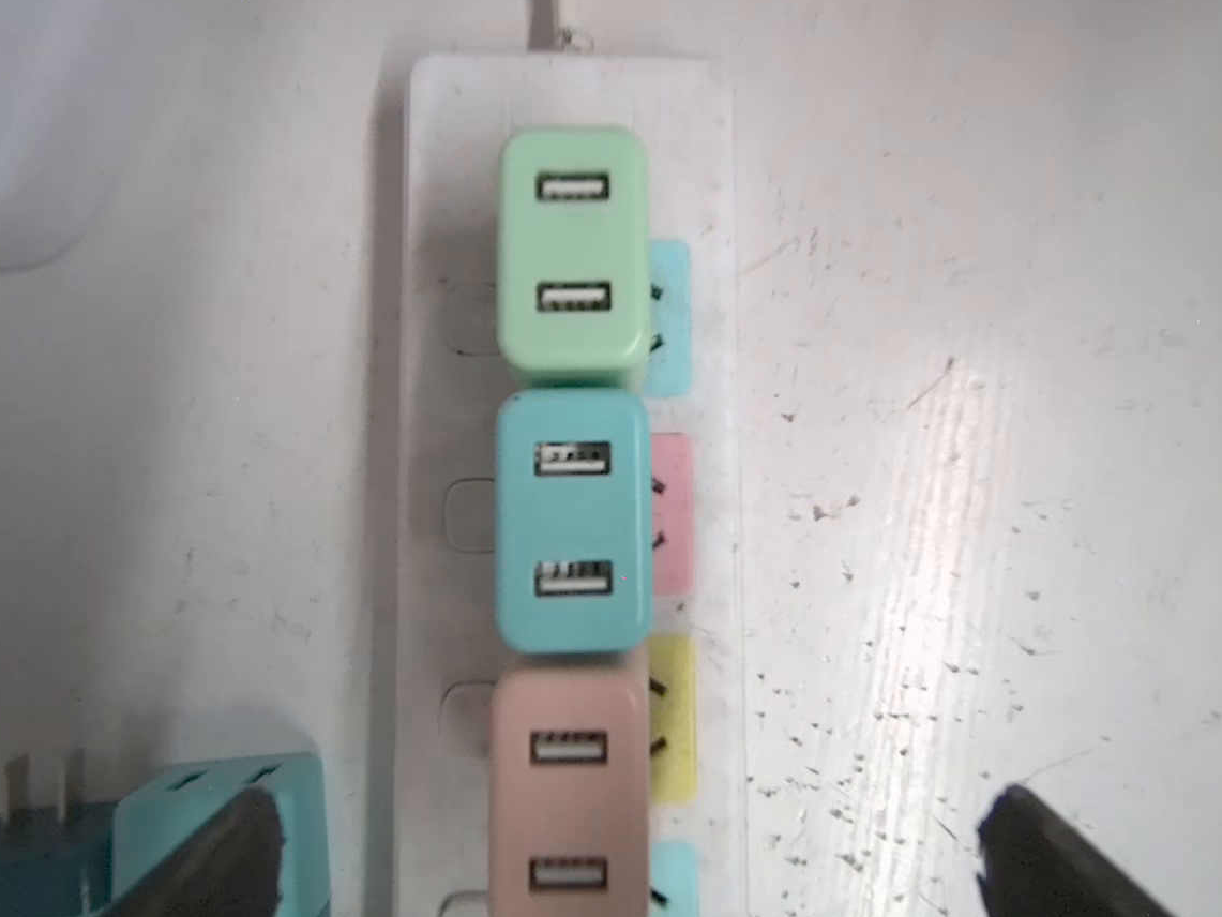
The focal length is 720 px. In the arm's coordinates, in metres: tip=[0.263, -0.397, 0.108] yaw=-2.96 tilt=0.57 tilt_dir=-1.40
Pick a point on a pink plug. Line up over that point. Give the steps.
Pink plug: pixel (570, 810)
Going straight down, the gripper lands at: (622, 762)
Offset right in the image ≈ -0.008 m
Offset up in the image ≈ -0.007 m
Image right, in the arm's axes = (cos(yaw), sin(yaw)) = (cos(-2.96), sin(-2.96)) = (-0.984, -0.181)
Image up, in the arm's axes = (-sin(yaw), cos(yaw)) = (0.181, -0.984)
Move = offset right * image right + offset up * image up = -0.008 * (-0.984, -0.181) + (-0.007) * (0.181, -0.984) = (0.007, 0.008) m
Goal = tip + move = (0.263, -0.397) + (0.007, 0.008) = (0.270, -0.389) m
Distance to move = sqrt(0.007^2 + 0.008^2) = 0.011 m
Lined up before moving (within 0.02 m)? 0.011 < 0.02, so yes
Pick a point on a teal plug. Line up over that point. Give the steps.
Teal plug: pixel (574, 537)
Going straight down, the gripper lands at: (622, 762)
Offset right in the image ≈ -0.008 m
Offset up in the image ≈ 0.034 m
Image right, in the arm's axes = (cos(yaw), sin(yaw)) = (cos(-2.96), sin(-2.96)) = (-0.984, -0.181)
Image up, in the arm's axes = (-sin(yaw), cos(yaw)) = (0.181, -0.984)
Move = offset right * image right + offset up * image up = -0.008 * (-0.984, -0.181) + 0.034 * (0.181, -0.984) = (0.014, -0.032) m
Goal = tip + move = (0.263, -0.397) + (0.014, -0.032) = (0.277, -0.429) m
Distance to move = sqrt(0.014^2 + (-0.032)^2) = 0.035 m
Lined up before moving (within 0.02 m)? 0.035 >= 0.02, so no
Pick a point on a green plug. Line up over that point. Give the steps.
Green plug: pixel (570, 260)
Going straight down, the gripper lands at: (622, 762)
Offset right in the image ≈ -0.009 m
Offset up in the image ≈ 0.077 m
Image right, in the arm's axes = (cos(yaw), sin(yaw)) = (cos(-2.96), sin(-2.96)) = (-0.984, -0.181)
Image up, in the arm's axes = (-sin(yaw), cos(yaw)) = (0.181, -0.984)
Move = offset right * image right + offset up * image up = -0.009 * (-0.984, -0.181) + 0.077 * (0.181, -0.984) = (0.023, -0.074) m
Goal = tip + move = (0.263, -0.397) + (0.023, -0.074) = (0.286, -0.471) m
Distance to move = sqrt(0.023^2 + (-0.074)^2) = 0.077 m
Lined up before moving (within 0.02 m)? 0.077 >= 0.02, so no
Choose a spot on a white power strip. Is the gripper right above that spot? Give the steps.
White power strip: pixel (703, 147)
Going straight down, the gripper lands at: (622, 762)
Offset right in the image ≈ 0.019 m
Offset up in the image ≈ 0.115 m
Image right, in the arm's axes = (cos(yaw), sin(yaw)) = (cos(-2.96), sin(-2.96)) = (-0.984, -0.181)
Image up, in the arm's axes = (-sin(yaw), cos(yaw)) = (0.181, -0.984)
Move = offset right * image right + offset up * image up = 0.019 * (-0.984, -0.181) + 0.115 * (0.181, -0.984) = (0.002, -0.117) m
Goal = tip + move = (0.263, -0.397) + (0.002, -0.117) = (0.265, -0.514) m
Distance to move = sqrt(0.002^2 + (-0.117)^2) = 0.117 m
Lined up (within 0.02 m)? 0.117 >= 0.02, so no
